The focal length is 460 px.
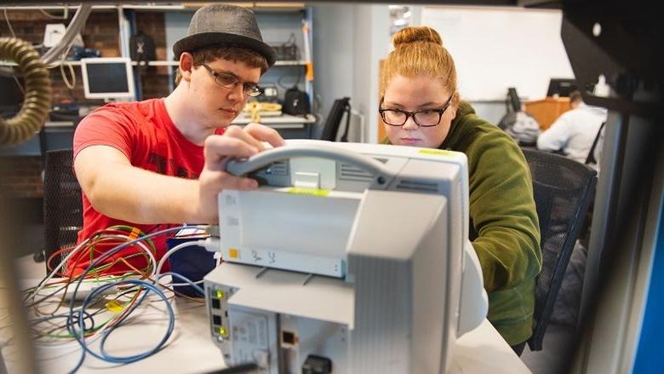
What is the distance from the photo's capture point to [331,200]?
24.0 inches

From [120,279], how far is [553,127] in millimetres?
3336

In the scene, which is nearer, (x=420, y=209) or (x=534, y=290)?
(x=420, y=209)

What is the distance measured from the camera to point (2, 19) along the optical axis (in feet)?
3.32

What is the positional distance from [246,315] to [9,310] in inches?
10.9

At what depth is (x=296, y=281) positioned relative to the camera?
638 mm

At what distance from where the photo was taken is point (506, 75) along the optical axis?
193 inches

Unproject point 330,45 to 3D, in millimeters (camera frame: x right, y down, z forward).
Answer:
(-13, -1386, 4523)

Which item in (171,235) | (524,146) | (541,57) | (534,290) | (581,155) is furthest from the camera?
(541,57)

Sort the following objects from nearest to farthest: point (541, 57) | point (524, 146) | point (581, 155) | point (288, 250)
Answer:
point (288, 250) → point (581, 155) → point (524, 146) → point (541, 57)

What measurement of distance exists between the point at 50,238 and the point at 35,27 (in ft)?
10.4

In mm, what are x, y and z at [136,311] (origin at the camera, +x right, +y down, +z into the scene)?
(-386, 245, 910)

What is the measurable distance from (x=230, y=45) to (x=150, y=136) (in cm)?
34

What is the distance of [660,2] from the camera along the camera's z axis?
1.61 ft

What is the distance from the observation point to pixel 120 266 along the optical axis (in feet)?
3.44

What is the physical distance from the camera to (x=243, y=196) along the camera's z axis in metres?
0.65

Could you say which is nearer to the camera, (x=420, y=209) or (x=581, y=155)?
(x=420, y=209)

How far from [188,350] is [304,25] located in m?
3.85

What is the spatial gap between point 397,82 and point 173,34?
371 centimetres

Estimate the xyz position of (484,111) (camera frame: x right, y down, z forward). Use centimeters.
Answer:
(164, -81, 495)

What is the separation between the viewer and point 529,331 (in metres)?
1.13

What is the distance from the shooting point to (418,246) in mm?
504
